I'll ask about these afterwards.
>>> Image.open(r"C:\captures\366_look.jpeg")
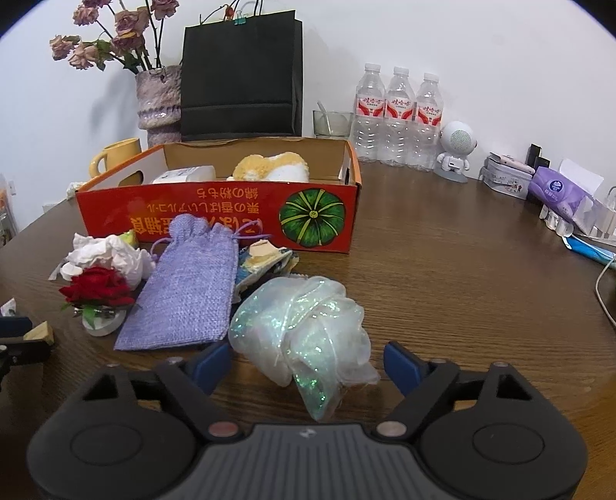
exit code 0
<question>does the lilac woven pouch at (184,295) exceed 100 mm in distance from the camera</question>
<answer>Yes.</answer>
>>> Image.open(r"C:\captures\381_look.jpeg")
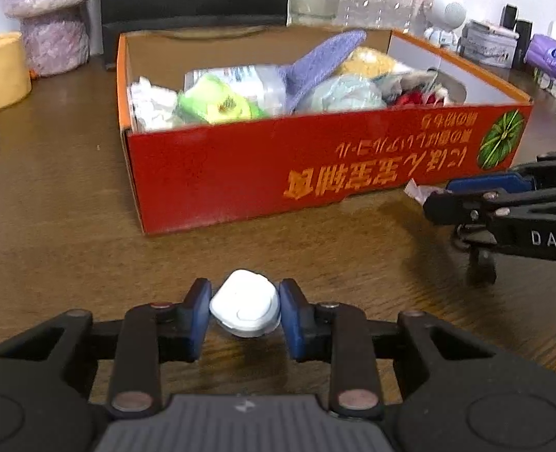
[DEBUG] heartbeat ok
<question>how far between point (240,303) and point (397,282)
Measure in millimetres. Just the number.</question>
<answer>103</answer>
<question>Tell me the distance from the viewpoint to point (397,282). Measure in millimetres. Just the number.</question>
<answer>212</answer>
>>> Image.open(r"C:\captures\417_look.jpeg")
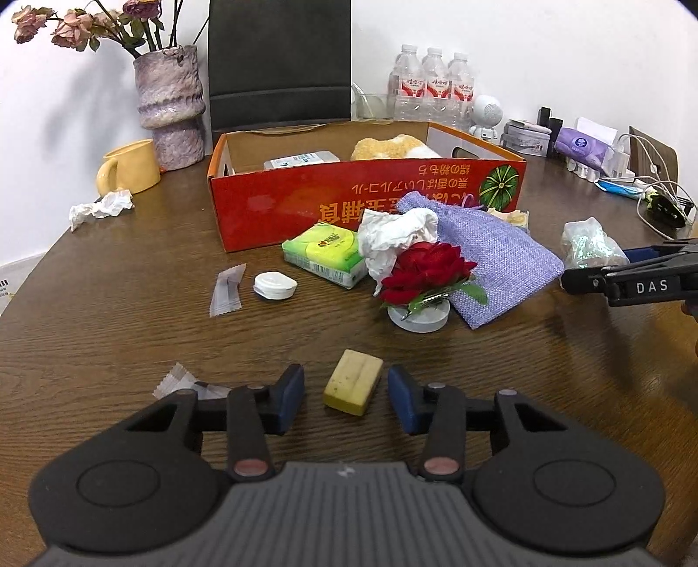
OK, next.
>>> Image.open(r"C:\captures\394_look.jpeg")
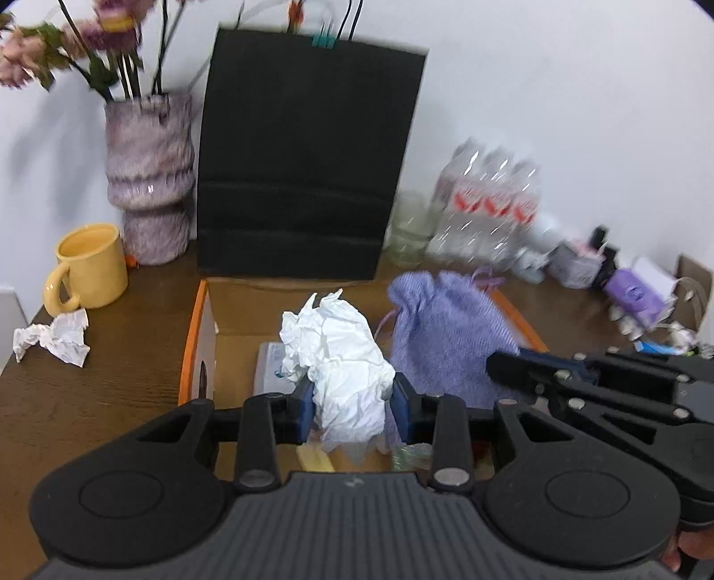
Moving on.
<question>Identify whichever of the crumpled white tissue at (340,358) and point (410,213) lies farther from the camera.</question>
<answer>point (410,213)</answer>
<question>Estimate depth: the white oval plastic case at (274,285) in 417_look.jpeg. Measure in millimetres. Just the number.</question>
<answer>219</answer>
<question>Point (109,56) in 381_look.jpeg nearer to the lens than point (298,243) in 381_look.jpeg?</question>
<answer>No.</answer>
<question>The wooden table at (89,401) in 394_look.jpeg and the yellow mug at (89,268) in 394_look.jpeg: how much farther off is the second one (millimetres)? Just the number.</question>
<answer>67</answer>
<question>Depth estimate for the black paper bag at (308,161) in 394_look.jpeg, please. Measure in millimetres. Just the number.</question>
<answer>382</answer>
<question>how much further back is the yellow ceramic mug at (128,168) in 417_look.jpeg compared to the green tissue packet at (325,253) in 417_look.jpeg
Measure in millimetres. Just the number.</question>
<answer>173</answer>
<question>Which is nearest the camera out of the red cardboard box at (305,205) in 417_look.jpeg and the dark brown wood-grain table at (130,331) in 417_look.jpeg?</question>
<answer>dark brown wood-grain table</answer>
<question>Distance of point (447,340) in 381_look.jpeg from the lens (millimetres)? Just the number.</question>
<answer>87</answer>
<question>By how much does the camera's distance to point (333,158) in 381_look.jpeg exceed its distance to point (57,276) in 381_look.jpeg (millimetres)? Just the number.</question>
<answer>38</answer>
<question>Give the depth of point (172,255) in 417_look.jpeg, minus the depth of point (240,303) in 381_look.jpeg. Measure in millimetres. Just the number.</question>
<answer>130</answer>
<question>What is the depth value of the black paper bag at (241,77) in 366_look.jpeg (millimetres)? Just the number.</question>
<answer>458</answer>
